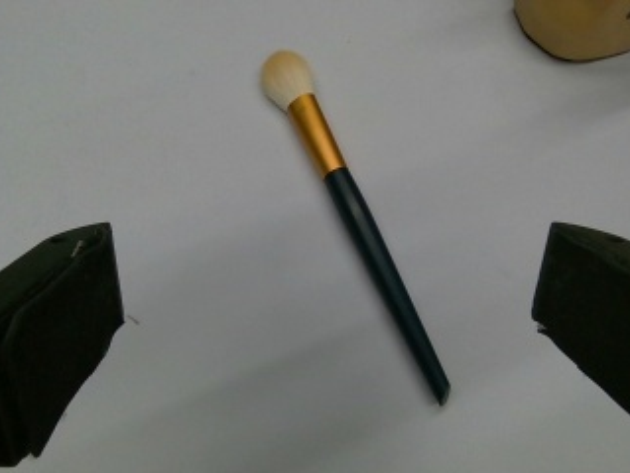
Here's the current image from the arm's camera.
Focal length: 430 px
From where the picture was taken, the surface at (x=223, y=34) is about 0.246 meters away.
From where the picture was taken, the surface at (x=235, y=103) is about 0.223 meters away.
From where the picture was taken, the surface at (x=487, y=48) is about 0.247 meters away.
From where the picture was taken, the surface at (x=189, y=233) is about 0.189 meters away.
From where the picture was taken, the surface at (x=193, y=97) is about 0.224 meters away.
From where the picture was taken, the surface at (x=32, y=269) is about 0.070 meters away.
